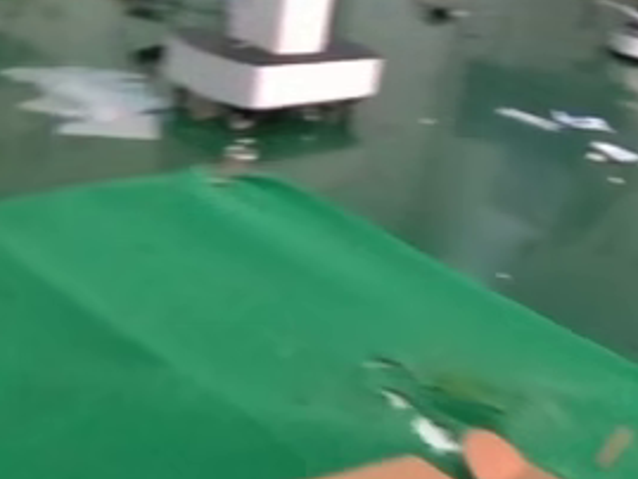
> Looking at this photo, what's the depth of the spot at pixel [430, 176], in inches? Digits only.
112.8
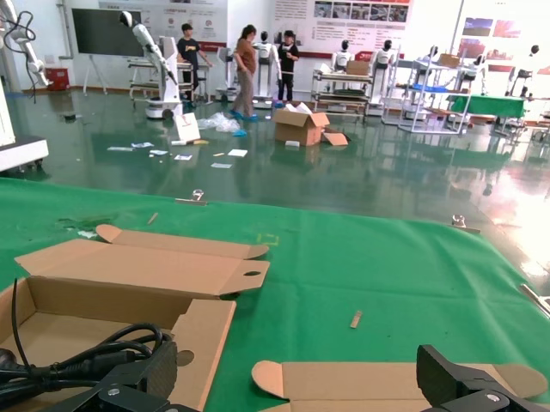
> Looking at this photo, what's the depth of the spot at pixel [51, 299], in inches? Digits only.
15.6
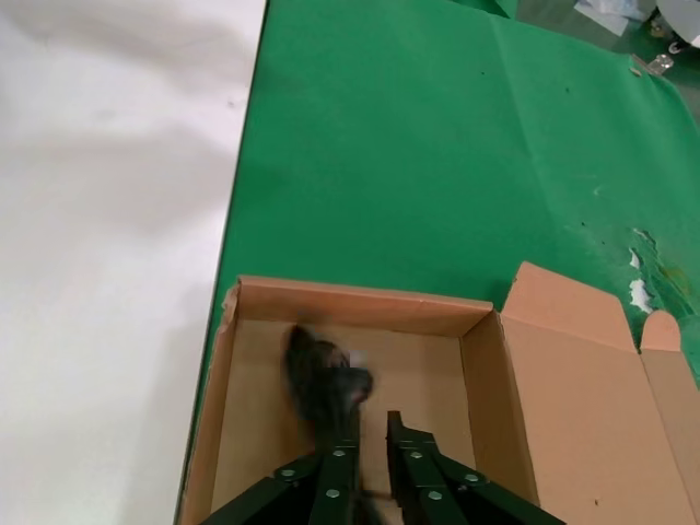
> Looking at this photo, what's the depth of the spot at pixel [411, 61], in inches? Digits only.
18.9
